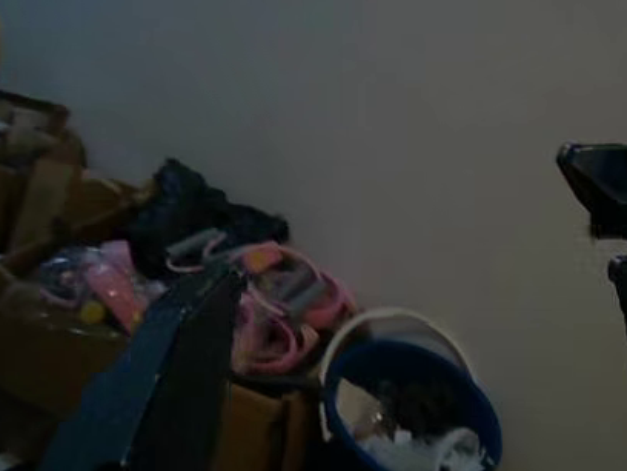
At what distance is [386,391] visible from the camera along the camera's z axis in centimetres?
105.5

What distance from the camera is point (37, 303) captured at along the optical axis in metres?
0.90

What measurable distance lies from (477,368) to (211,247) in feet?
1.62

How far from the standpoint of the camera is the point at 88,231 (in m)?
1.08

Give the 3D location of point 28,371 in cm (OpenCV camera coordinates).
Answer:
(-39.8, 18.9, 93.7)

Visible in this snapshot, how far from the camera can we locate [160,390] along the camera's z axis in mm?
77

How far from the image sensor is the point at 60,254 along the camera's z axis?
96.5 cm

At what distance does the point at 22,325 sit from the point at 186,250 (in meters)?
0.27

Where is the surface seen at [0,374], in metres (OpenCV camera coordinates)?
(-0.443, 0.197, 0.955)

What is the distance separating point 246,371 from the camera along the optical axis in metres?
0.92

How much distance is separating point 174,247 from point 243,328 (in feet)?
0.68

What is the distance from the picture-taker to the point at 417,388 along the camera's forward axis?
1043 mm

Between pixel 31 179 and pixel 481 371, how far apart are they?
0.93m

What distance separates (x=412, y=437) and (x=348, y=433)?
13.6cm

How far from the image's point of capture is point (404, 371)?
1070 millimetres

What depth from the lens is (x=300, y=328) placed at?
0.99 metres

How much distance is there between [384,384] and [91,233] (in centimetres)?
55.0

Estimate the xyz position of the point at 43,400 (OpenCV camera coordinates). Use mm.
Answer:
(-381, 234, 949)
